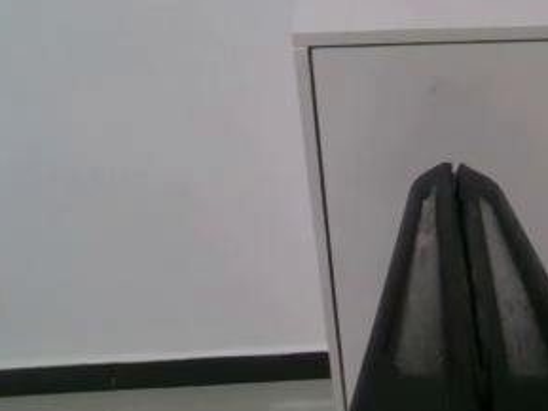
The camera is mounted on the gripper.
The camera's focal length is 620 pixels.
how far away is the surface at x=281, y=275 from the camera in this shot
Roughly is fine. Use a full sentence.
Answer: Relative to the camera, the surface at x=281, y=275 sits at a depth of 38 in.
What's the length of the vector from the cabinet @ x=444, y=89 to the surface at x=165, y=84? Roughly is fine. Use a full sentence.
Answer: The vector from the cabinet @ x=444, y=89 to the surface at x=165, y=84 has a length of 17 in.
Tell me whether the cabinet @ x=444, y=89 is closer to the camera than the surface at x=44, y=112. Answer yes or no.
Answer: yes
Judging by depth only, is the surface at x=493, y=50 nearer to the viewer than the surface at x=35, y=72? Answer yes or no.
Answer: yes
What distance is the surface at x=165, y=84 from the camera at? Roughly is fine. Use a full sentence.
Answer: Relative to the camera, the surface at x=165, y=84 sits at a depth of 31 in.
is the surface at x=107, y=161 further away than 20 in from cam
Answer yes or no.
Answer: yes
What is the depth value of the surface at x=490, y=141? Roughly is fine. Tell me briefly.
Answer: The scene depth at the surface at x=490, y=141 is 18 in.
